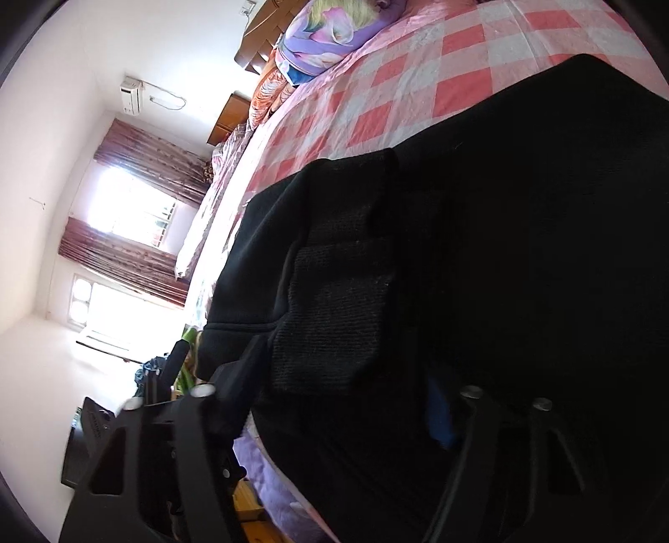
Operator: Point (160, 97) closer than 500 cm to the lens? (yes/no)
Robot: Yes.
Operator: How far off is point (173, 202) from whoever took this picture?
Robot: 349.1 cm from the camera.
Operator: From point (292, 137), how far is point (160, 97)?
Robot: The distance is about 344.8 cm.
